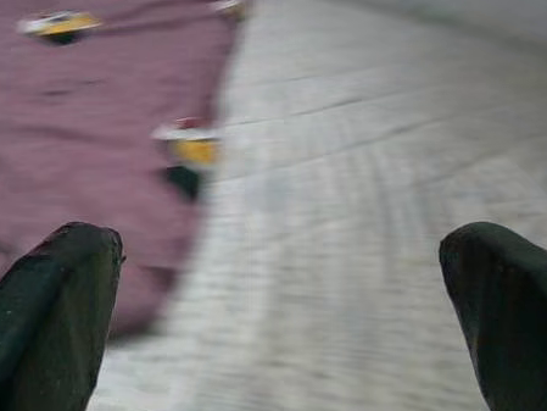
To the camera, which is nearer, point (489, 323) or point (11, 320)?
point (11, 320)

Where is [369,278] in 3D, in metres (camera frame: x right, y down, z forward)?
(0.079, 0.060, 0.416)

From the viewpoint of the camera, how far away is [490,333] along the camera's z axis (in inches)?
3.43

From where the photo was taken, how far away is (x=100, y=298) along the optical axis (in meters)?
0.089

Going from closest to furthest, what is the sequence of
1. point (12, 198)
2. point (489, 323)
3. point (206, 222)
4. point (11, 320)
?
1. point (11, 320)
2. point (489, 323)
3. point (12, 198)
4. point (206, 222)

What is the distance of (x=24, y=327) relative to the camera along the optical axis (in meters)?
0.060

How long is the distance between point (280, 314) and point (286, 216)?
12.4 cm

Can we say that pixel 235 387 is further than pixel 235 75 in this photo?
No

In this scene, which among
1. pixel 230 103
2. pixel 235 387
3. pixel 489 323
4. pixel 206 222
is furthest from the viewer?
pixel 230 103

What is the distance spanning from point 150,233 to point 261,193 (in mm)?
149

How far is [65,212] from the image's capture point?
35.2 cm

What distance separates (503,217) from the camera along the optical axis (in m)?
0.554

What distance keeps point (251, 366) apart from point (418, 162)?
38.9cm

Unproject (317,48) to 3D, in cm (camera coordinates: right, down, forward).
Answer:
(7.9, -28.6, 90.8)

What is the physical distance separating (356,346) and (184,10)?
671 millimetres

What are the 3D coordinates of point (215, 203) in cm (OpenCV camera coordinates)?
(-5.4, -0.2, 45.2)

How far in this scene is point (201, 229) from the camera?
41.6cm

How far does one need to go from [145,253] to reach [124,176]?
97 mm

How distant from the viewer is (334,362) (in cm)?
33.5

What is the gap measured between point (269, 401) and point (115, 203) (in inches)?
7.38

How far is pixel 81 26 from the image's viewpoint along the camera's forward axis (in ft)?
2.228

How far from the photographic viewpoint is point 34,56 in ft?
1.881

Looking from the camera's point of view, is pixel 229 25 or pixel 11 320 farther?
pixel 229 25
